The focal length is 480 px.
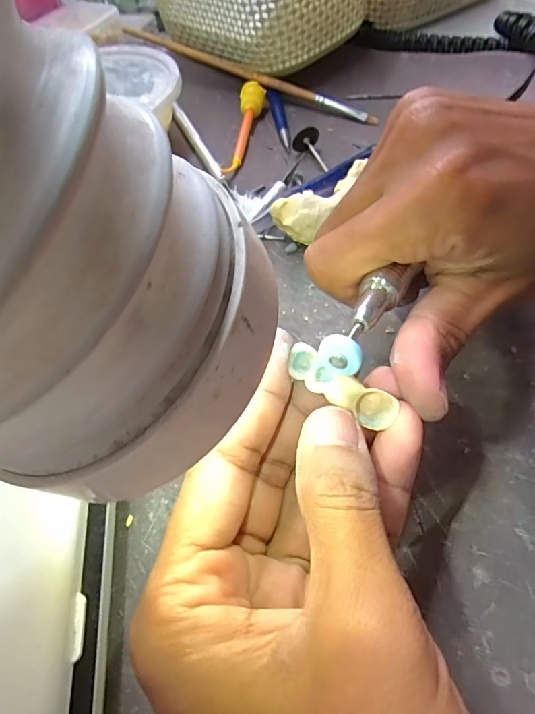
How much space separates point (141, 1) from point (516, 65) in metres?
0.310

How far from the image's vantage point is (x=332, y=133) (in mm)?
308

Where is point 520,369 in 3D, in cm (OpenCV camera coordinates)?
(10.4, 0.5, 20.2)

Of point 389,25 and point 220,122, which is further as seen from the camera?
point 389,25

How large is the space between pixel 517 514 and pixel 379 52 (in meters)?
0.345

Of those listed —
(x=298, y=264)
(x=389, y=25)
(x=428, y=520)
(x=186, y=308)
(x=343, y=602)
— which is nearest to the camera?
(x=186, y=308)

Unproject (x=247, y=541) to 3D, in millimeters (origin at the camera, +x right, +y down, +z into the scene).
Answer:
(-6, 53, 139)

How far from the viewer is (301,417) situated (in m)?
0.147

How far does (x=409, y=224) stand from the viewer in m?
0.142

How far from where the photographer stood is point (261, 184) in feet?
0.933

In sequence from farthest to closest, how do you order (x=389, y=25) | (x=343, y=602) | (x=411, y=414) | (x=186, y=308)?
1. (x=389, y=25)
2. (x=411, y=414)
3. (x=343, y=602)
4. (x=186, y=308)

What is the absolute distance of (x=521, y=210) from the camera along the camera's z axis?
0.141 m

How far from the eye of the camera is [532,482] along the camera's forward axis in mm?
176

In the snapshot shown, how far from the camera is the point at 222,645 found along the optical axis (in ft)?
0.338

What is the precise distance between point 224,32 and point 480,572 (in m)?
0.353

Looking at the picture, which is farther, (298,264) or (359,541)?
(298,264)

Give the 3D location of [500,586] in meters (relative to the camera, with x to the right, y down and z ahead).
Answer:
(0.074, 0.073, 0.158)

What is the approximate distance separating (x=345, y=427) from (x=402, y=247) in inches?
2.32

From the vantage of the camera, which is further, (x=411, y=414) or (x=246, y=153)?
(x=246, y=153)

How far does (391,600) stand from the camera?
96mm

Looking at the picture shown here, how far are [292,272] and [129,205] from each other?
0.189 metres

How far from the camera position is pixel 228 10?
1.001ft

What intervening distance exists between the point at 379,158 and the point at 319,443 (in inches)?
3.76
